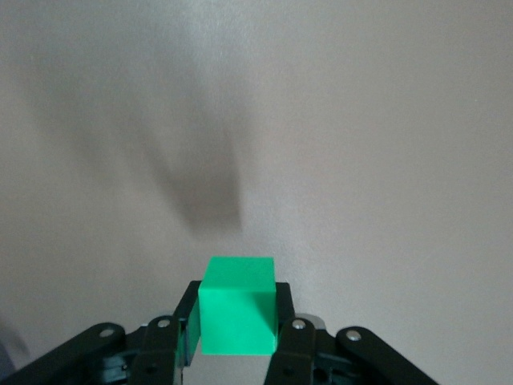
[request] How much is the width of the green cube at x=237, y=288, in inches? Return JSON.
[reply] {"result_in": 1.3}
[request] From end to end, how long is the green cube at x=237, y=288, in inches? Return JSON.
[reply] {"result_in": 1.8}
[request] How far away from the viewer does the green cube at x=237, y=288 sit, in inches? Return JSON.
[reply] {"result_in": 5.2}
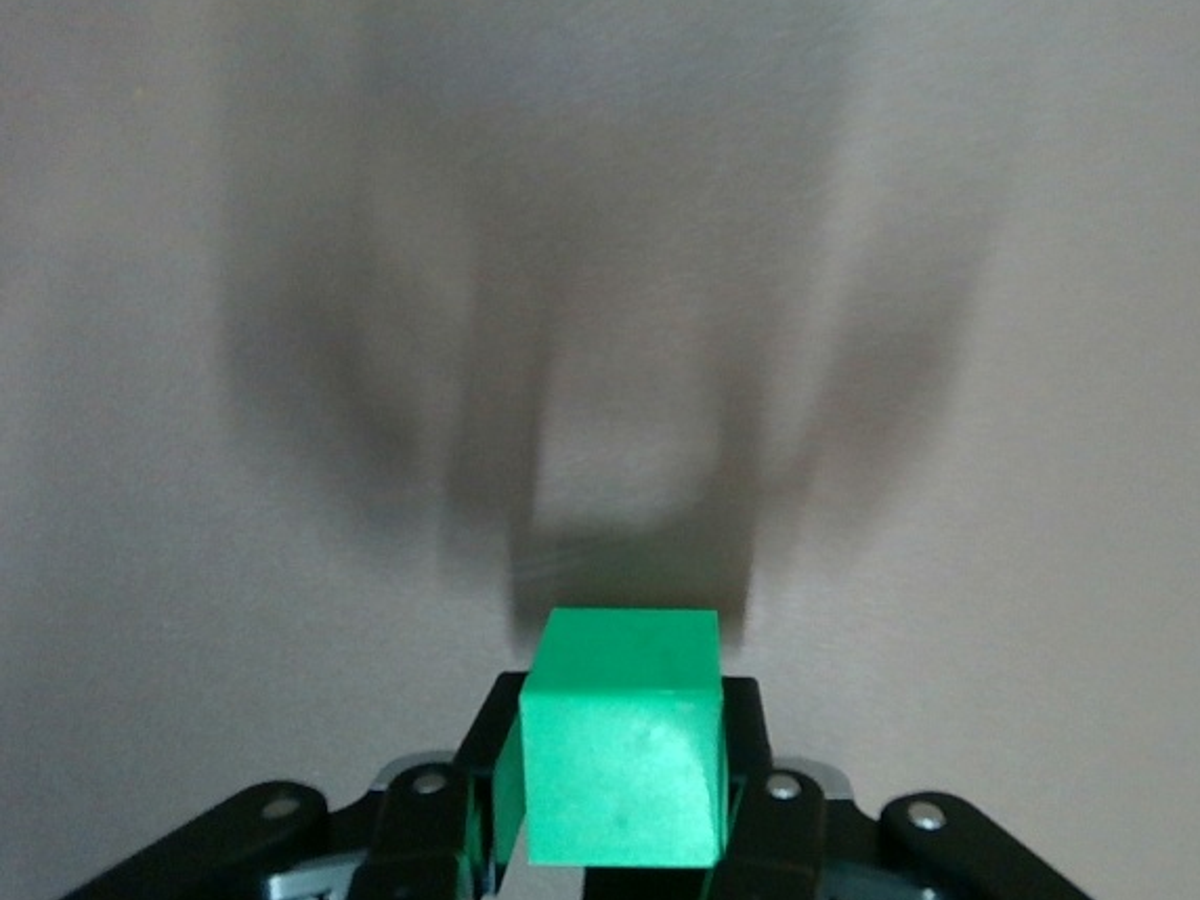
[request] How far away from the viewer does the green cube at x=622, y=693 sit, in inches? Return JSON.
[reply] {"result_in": 5.1}
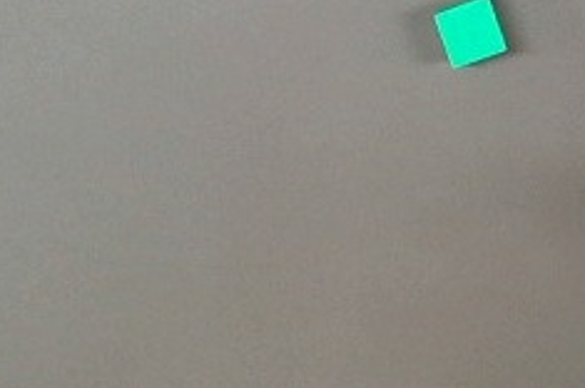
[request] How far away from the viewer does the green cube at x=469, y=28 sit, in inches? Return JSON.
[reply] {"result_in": 23.4}
